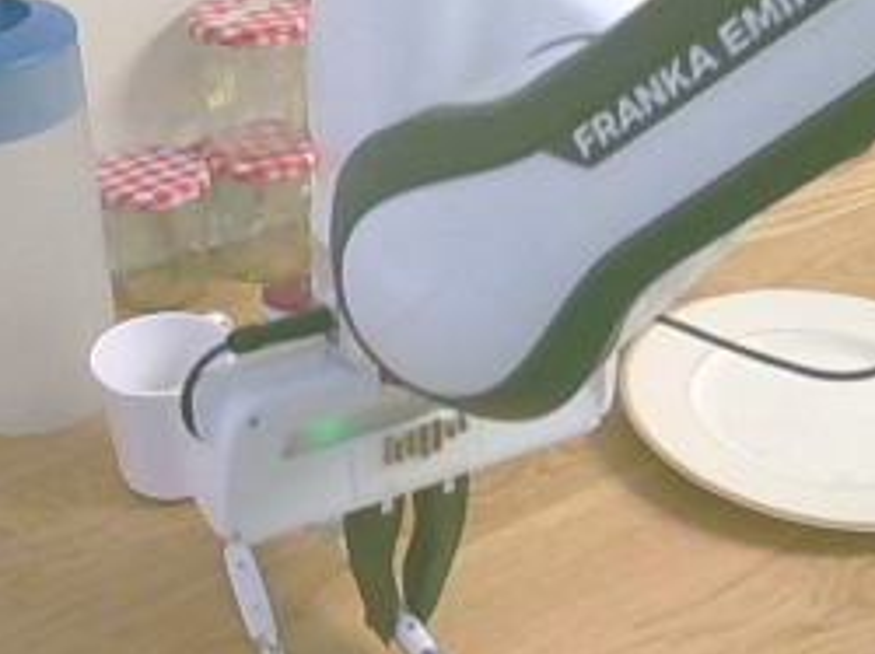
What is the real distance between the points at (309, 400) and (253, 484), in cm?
4.3
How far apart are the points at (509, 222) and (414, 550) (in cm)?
30.0
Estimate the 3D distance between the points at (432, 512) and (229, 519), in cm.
10.9
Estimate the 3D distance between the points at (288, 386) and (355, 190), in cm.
15.0
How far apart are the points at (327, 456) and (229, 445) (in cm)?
4.7
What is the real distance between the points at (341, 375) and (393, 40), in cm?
14.2
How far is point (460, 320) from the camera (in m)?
0.390
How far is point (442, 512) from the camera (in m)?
0.635
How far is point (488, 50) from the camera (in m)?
0.471
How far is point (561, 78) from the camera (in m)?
0.358
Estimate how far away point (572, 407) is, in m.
0.628
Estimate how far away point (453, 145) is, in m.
0.380
